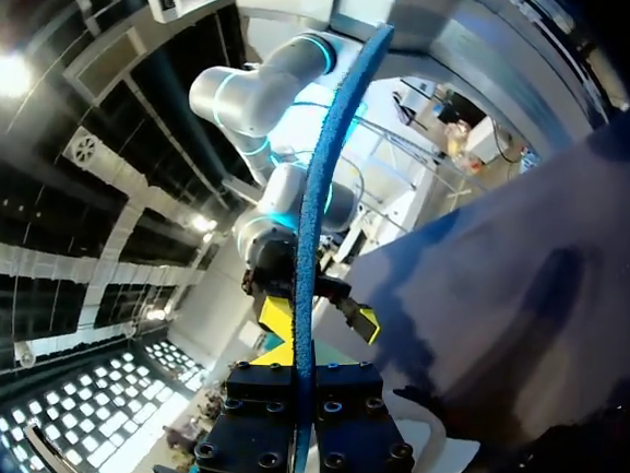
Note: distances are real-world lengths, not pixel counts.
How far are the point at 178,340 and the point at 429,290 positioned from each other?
863.3cm

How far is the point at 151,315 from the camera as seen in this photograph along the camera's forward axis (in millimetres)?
6301

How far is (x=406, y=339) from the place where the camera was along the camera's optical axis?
0.301 meters

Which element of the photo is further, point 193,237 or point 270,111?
point 193,237

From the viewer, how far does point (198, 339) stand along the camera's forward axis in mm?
6484

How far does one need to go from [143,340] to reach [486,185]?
32.071ft

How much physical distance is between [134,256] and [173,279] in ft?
5.695

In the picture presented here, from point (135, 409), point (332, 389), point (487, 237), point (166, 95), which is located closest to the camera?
point (332, 389)

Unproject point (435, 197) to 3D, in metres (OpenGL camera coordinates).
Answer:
(1.469, 0.499, -2.535)

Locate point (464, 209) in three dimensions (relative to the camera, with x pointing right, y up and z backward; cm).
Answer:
(26.6, 5.3, -34.7)

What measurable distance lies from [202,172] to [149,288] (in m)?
4.212

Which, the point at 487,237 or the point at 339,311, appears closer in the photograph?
the point at 487,237

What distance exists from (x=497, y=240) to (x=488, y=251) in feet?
0.061

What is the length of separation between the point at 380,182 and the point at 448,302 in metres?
3.841

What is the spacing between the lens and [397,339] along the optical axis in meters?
0.323

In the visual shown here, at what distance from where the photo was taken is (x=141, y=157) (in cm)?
390.1

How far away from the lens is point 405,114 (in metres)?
2.437

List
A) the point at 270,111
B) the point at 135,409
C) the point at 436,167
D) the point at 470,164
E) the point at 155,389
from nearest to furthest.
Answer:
the point at 270,111 < the point at 470,164 < the point at 436,167 < the point at 135,409 < the point at 155,389

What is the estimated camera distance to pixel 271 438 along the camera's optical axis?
48 millimetres

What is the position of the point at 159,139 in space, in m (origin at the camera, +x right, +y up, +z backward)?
(-3.520, 2.324, -4.108)

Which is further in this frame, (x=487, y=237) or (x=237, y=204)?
(x=237, y=204)

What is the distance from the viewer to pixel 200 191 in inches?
246.98

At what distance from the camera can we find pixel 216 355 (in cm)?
640.7
